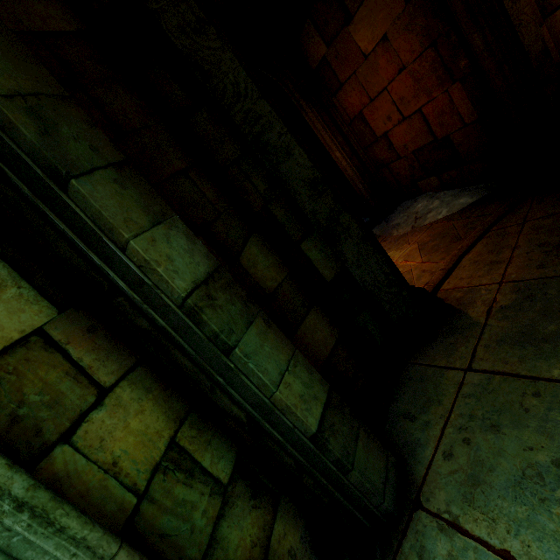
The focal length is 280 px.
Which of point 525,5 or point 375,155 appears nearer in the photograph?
point 525,5

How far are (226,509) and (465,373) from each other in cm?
210

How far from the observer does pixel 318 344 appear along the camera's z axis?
8.43 feet

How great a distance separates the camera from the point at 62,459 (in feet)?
3.52

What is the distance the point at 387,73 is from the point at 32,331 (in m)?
5.94

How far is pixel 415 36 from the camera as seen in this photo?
4.08 m

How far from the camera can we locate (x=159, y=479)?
1.29 meters

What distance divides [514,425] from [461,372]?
0.57 metres

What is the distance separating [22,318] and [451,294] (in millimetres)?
3706

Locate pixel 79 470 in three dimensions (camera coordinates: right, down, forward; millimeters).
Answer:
(-785, 744, 1095)

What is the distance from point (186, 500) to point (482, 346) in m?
2.53

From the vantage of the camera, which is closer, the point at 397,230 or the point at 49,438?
the point at 49,438

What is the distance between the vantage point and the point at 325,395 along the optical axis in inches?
71.7

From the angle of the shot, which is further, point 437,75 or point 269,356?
point 437,75

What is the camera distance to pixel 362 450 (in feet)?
6.11

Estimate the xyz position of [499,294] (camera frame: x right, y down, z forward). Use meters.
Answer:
(2.18, 0.14, 2.78)

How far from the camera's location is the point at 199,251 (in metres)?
1.58

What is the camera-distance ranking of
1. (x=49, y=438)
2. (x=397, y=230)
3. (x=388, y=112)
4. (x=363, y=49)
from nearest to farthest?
(x=49, y=438) → (x=363, y=49) → (x=388, y=112) → (x=397, y=230)

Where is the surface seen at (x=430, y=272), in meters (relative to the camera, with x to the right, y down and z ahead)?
(2.14, -0.11, 4.00)

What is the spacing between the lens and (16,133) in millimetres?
1194

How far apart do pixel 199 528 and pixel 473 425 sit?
6.25 feet

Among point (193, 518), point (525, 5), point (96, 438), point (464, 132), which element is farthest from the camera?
point (464, 132)

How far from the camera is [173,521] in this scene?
125cm
